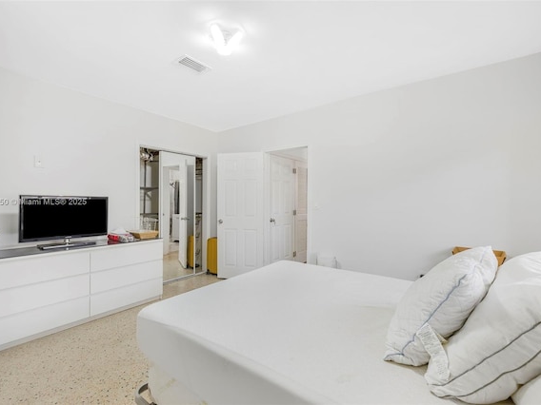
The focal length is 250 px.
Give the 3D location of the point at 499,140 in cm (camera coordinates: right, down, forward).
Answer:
(222, -60, 246)

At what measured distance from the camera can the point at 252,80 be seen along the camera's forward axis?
277 cm

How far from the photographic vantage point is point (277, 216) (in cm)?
436

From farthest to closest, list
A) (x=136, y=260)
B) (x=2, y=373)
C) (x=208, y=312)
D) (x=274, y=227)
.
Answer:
(x=274, y=227) > (x=136, y=260) > (x=2, y=373) > (x=208, y=312)

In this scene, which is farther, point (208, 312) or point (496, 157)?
point (496, 157)

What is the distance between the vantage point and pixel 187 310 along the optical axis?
141cm

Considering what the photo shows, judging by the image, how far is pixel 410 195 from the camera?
2901mm

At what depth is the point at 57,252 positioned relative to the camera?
237cm

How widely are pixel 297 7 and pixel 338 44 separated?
22.3 inches

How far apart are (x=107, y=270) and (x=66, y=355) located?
846 mm

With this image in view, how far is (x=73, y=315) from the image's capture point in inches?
96.8

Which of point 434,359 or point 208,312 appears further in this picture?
point 208,312

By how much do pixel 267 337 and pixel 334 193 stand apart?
8.43 feet

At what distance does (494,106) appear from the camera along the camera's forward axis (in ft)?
8.13

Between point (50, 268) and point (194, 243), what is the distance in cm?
224

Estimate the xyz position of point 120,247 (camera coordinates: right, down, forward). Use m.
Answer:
(-1.68, 0.51, 2.82)

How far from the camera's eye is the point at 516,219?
2.39 metres

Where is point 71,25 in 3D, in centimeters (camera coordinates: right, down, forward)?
(-149, -133, 189)

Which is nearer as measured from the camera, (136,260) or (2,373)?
(2,373)

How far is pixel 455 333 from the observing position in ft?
3.13

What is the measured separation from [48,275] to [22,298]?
24 centimetres

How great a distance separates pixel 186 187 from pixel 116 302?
213 centimetres

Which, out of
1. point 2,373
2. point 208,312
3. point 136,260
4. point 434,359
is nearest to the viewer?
point 434,359
